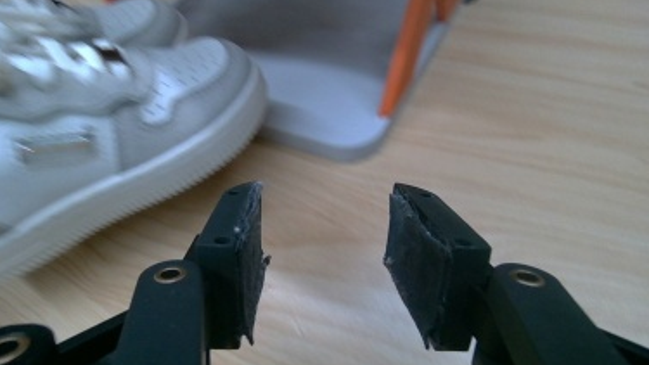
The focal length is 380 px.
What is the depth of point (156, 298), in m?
0.064
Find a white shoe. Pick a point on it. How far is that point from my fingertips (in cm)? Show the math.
Where the fingertips would meet: at (325, 222), depth ≈ 11.2 cm
White shoe: at (92, 127), depth ≈ 13.9 cm
Forward = object depth - fingertip depth = 13.9 - 11.2 = 2.7 cm
Right of the fingertips ≈ -8.4 cm
Down from the fingertips ≈ -3.4 cm
Straight-line distance = sqrt(forward^2 + right^2 + down^2) = sqrt(2.7^2 + (-8.4)^2 + (-3.4)^2) = 9.5 cm
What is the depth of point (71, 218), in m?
0.149
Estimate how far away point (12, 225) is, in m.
0.142
